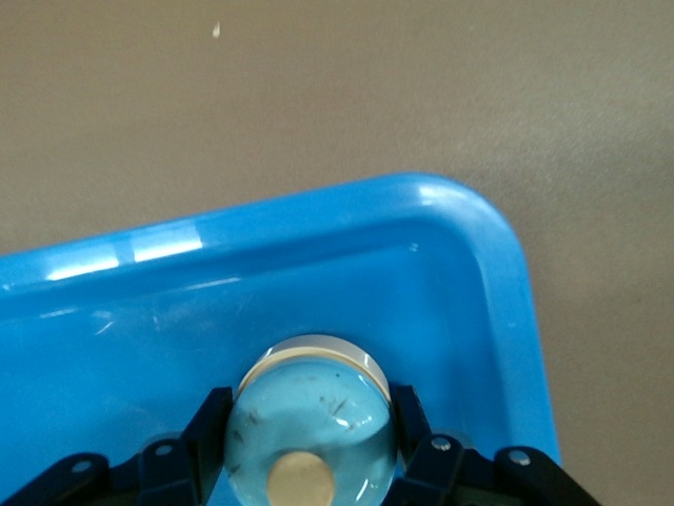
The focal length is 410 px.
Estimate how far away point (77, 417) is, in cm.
17.1
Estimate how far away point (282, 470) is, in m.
0.116
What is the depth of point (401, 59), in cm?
15.5
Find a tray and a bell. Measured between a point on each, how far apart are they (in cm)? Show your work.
Tray: at (158, 249), depth ≈ 13.2 cm
Bell: at (313, 420), depth ≈ 12.1 cm
Offset in the image plane ≈ 7.2 cm
Depth offset = 13.2 - 12.1 = 1.1 cm
Total distance = √(offset in the image plane² + depth offset²) = √(7.2² + 1.1²) = 7.3 cm
